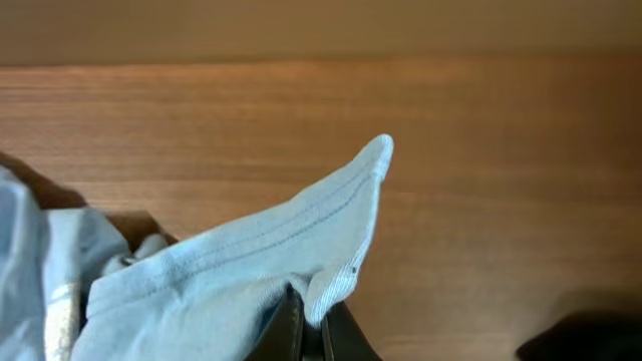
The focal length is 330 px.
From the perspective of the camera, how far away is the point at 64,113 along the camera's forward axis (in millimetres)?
248

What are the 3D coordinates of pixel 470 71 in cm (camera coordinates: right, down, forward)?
(12.8, -9.0, 27.1)

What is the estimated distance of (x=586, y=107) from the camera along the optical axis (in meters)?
0.266

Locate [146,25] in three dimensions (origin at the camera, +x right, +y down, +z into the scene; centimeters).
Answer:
(-11.9, -10.7, 22.5)

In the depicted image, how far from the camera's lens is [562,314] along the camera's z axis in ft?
0.724

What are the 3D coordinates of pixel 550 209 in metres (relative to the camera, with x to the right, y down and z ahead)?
(0.174, 0.022, 0.241)

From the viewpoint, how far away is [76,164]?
0.238 meters

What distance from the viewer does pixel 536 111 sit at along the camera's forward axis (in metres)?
0.263

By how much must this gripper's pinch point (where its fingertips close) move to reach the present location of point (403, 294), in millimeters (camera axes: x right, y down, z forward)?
(59, 43, 126)

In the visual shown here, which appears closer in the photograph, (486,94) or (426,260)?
(426,260)

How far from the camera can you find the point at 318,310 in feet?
0.242

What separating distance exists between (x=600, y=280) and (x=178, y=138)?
0.323m

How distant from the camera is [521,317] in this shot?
0.220 m

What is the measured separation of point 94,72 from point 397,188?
25.6 centimetres

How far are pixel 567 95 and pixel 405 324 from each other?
229 mm

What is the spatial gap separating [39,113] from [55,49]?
0.050 m

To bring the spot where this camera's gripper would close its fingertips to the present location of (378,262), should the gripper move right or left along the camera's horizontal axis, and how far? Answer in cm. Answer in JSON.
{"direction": "right", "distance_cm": 4.3}

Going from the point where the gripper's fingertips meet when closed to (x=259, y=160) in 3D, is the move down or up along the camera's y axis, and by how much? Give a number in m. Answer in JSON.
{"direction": "up", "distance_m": 0.049}

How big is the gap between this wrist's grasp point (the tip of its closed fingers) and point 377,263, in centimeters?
14.0

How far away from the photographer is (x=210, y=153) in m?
0.244

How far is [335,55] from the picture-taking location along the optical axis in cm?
26.9

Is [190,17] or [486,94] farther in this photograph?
[486,94]

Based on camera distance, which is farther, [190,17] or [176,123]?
[176,123]

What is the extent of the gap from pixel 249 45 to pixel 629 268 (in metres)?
0.324

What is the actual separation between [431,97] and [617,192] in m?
0.158
